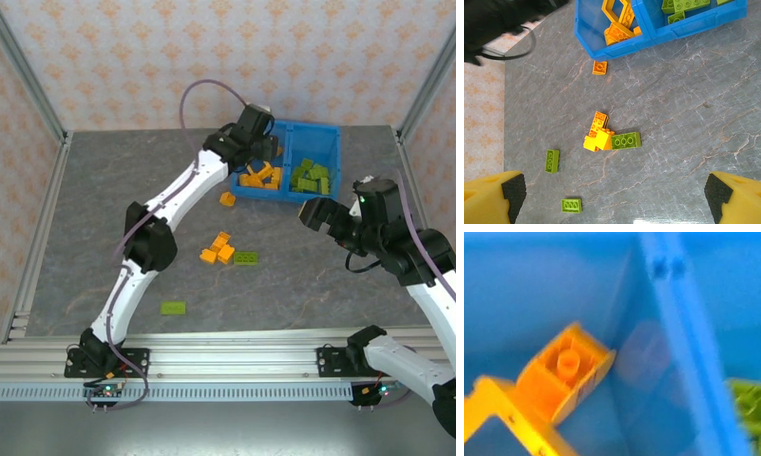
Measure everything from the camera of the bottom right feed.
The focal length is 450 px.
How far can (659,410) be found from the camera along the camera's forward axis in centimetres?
23.5

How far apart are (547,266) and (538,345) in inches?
3.03

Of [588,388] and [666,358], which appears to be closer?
[666,358]

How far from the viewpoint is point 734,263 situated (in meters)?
0.285

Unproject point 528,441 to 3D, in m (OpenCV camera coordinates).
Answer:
(-0.043, 0.050, 0.225)

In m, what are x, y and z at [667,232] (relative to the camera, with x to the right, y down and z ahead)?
(0.029, -0.058, 0.245)

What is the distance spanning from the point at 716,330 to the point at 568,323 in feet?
0.402

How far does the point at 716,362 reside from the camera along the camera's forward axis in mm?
209

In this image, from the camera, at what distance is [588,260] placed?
252 mm

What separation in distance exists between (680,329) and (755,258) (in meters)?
0.101

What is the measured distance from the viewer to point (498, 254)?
23.5cm

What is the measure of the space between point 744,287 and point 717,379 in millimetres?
126

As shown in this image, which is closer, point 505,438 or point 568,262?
point 568,262

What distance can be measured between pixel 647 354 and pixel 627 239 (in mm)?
62

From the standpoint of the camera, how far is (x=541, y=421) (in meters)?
0.248

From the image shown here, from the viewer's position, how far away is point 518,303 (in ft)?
0.889

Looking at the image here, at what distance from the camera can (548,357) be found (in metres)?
0.279

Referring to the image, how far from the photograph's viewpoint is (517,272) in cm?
24.8

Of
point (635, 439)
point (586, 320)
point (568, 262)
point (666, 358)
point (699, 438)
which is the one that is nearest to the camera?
point (699, 438)

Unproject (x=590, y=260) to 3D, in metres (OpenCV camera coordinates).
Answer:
(-0.012, -0.045, 0.253)

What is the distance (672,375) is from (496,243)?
0.356 ft

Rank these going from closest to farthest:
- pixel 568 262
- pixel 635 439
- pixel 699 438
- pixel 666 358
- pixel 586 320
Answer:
pixel 699 438, pixel 666 358, pixel 568 262, pixel 635 439, pixel 586 320

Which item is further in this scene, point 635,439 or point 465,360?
point 465,360
